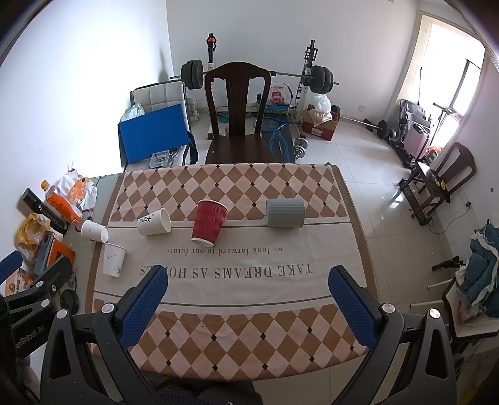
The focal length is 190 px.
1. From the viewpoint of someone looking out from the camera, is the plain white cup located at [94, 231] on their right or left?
Left
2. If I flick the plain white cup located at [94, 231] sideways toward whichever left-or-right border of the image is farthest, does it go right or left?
Right
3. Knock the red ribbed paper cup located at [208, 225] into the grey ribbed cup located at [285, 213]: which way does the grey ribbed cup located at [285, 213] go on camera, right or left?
Right
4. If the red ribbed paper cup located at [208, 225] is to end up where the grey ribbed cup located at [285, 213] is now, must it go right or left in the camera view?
Right
